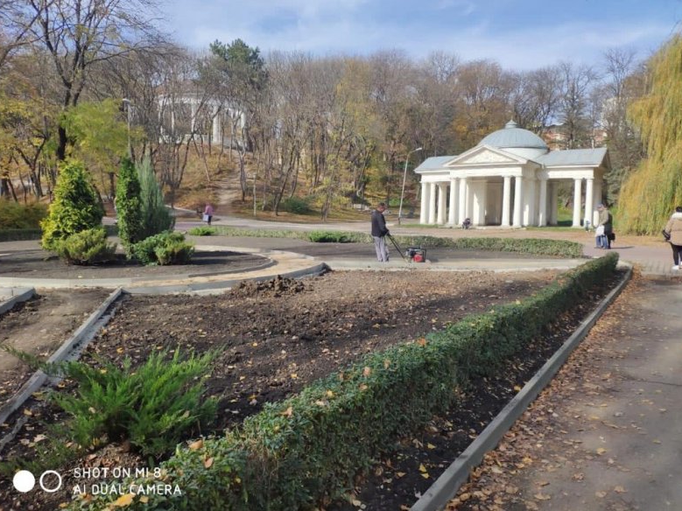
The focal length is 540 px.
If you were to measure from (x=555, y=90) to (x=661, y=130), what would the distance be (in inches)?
1803

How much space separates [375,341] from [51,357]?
138 inches

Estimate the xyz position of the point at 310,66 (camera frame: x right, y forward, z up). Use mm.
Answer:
(-3059, 53685, 18841)

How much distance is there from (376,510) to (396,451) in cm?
69

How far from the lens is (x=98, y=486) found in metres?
2.63

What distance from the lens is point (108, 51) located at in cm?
2683

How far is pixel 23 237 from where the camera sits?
24.5m

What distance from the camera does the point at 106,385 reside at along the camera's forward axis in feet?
11.8

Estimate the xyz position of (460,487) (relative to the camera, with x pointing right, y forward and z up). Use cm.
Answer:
(78, 352, -152)

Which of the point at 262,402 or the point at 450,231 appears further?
the point at 450,231

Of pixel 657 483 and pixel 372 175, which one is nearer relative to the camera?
pixel 657 483

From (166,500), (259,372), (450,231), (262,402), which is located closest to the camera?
(166,500)

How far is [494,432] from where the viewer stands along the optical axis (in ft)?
13.7

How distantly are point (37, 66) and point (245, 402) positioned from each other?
95.7ft

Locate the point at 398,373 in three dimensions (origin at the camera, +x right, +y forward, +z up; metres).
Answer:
(0.42, 3.94, -0.86)

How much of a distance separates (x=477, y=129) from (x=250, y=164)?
1151 inches

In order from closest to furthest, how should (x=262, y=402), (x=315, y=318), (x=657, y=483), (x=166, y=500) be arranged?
(x=166, y=500), (x=657, y=483), (x=262, y=402), (x=315, y=318)

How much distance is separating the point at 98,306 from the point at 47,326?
1.03 m

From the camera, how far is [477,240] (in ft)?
68.6

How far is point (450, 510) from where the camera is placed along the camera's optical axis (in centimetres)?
326

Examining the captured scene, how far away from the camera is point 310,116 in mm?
53560

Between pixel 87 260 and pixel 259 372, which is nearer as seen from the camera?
pixel 259 372

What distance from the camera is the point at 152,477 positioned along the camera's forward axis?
7.55 ft
